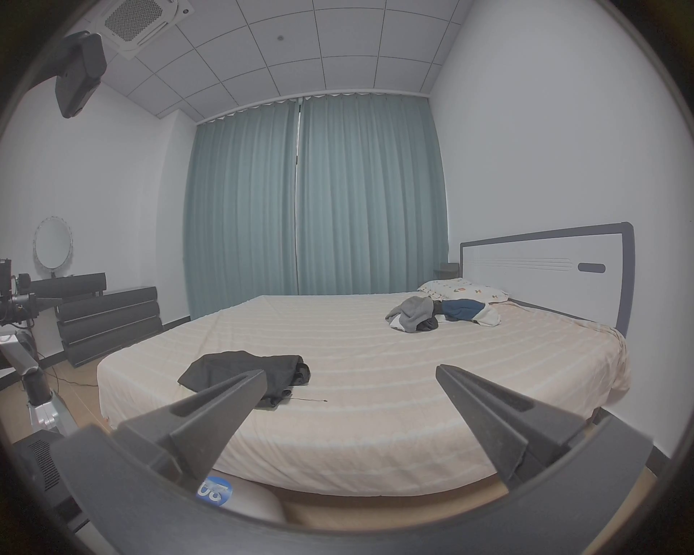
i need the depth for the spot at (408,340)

66 cm.

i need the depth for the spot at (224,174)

189 cm.

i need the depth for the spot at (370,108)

180 cm.

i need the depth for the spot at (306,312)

114 cm.

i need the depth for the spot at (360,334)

75 cm.

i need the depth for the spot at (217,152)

187 cm.

